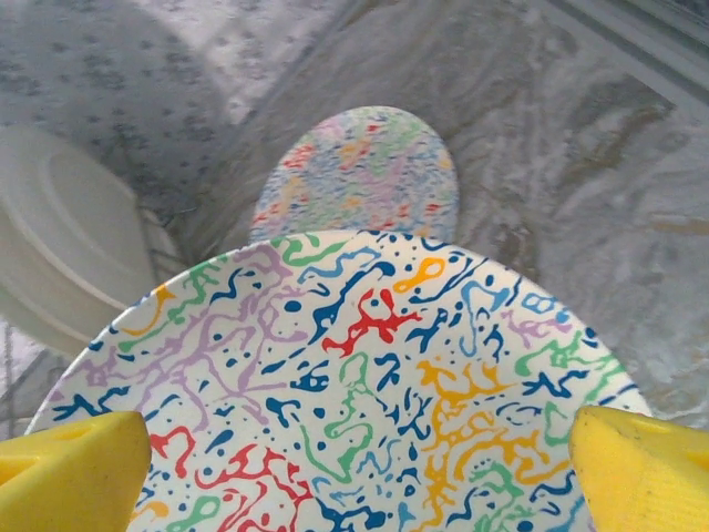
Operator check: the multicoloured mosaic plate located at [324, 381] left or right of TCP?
left
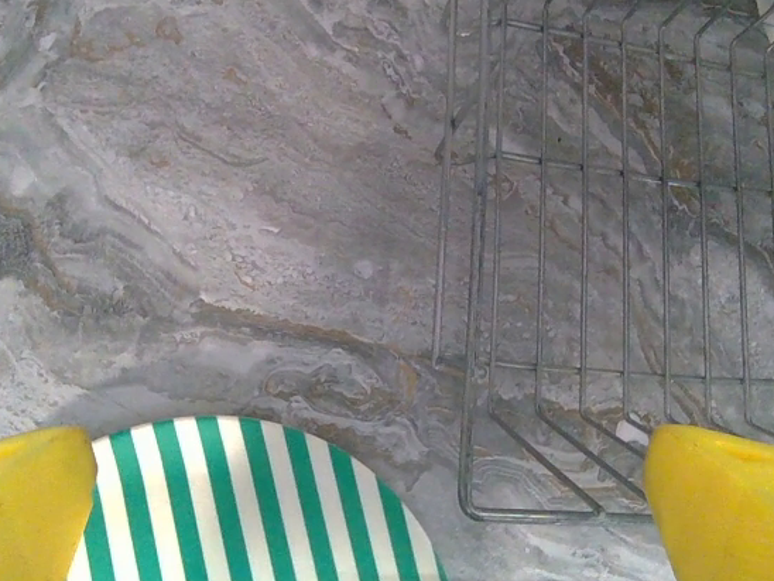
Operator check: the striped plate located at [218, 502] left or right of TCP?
left
